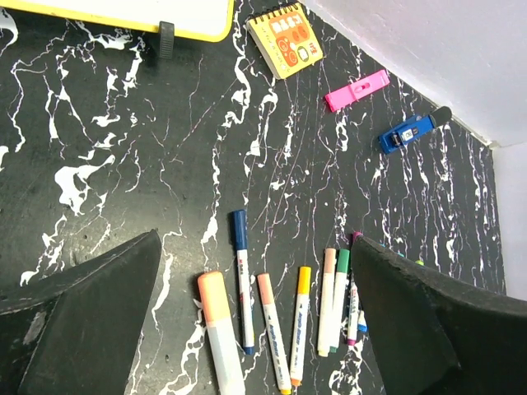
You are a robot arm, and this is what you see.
In the photo, the green cap near <342, 261> is found to the right of the gripper.
In the photo, the orange cap near <212, 296> is found to the left of the gripper.
In the photo, the yellow cap near <304, 279> is found to the right of the gripper.
In the photo, the dark blue cap near <239, 230> is found to the left of the gripper.
The left/right displacement of the peach cap near <264, 285> relative to the tool tip is 0.008 meters to the right.
